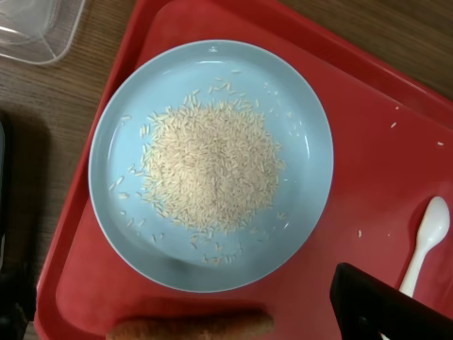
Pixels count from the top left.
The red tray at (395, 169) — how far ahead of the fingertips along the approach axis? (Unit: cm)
18
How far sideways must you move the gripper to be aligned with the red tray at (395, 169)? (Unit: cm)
19 to the right
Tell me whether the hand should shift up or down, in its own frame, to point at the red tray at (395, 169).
down
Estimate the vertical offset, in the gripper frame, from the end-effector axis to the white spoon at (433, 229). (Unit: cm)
11 down
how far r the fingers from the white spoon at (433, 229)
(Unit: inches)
12
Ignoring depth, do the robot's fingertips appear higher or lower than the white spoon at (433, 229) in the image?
lower
